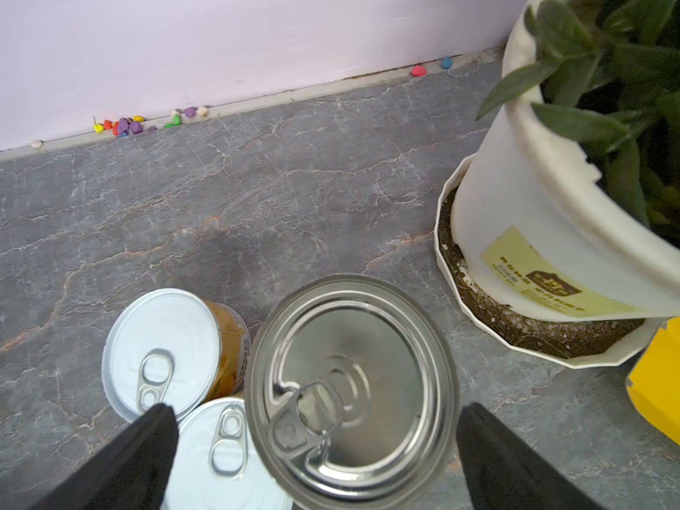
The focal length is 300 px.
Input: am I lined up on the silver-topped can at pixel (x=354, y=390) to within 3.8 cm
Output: yes
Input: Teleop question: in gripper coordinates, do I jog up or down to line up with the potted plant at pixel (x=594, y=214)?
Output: up
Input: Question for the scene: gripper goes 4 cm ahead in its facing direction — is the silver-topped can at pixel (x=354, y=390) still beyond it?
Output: no
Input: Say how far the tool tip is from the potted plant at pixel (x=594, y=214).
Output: 10.9 cm
